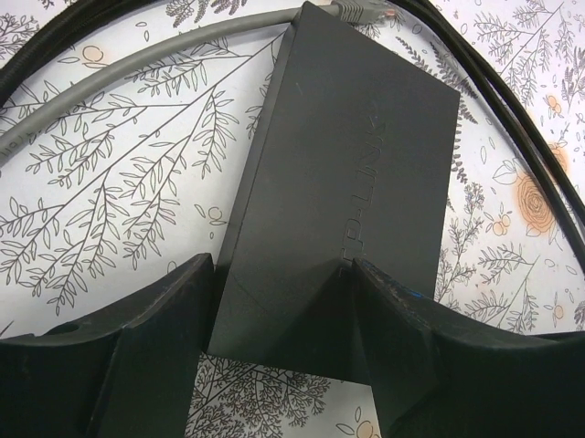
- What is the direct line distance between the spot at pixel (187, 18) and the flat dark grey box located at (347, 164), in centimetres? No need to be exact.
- ~10 centimetres.
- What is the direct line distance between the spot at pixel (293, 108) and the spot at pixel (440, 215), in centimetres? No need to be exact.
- ~9 centimetres.
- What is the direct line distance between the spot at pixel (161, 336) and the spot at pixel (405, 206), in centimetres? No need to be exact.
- ~13 centimetres.
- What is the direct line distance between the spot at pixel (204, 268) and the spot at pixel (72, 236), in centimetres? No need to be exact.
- ~5 centimetres.
